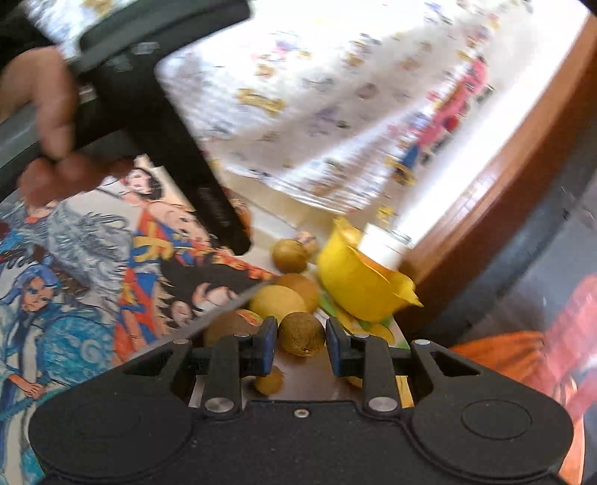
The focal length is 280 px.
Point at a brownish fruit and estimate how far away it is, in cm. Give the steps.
Location: (301, 334)
Edges: (301, 312), (301, 356)
Span in pixels = 356 - 312 = 44 px
Real span ~ 2.3 cm
Distance = focal length * real span / span in pixels = 280 * 2.3 / 44 = 14.6 cm
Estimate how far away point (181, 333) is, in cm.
20.2
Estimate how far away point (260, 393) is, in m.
0.222
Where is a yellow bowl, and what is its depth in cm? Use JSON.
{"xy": [369, 295], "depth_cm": 42.6}
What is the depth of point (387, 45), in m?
0.317
